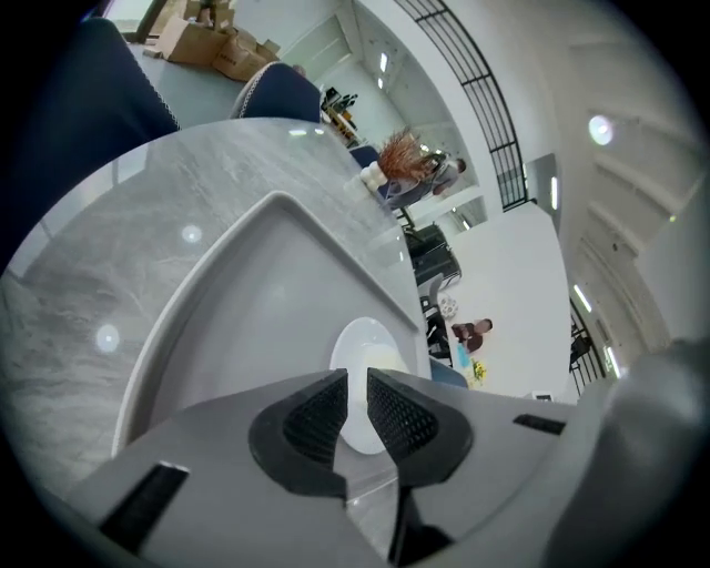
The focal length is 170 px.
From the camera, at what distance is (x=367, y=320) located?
8.62 inches

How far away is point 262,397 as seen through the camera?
62 millimetres

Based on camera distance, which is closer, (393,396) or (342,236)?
(393,396)

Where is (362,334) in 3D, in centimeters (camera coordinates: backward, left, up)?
(-20.6, -0.7, -6.3)

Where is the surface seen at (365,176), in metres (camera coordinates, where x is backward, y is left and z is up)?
(-0.560, -0.032, 0.400)

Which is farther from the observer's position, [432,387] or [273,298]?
[273,298]

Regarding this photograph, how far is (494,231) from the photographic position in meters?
2.891

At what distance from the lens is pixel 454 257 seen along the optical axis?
276.4cm

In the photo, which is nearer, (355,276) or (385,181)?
(355,276)

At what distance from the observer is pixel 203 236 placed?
0.338 ft

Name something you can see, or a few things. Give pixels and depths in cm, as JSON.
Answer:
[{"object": "tray", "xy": [255, 300], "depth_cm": 11.7}]

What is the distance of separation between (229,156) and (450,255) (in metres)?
3.277

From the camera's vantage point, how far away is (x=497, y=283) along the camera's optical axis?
7.972 ft

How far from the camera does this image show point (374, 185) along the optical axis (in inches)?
23.17

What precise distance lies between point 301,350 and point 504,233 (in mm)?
4176

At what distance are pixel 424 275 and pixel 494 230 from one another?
1.952m

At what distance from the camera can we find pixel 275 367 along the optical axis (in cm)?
11.2

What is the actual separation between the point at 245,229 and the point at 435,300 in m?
1.808
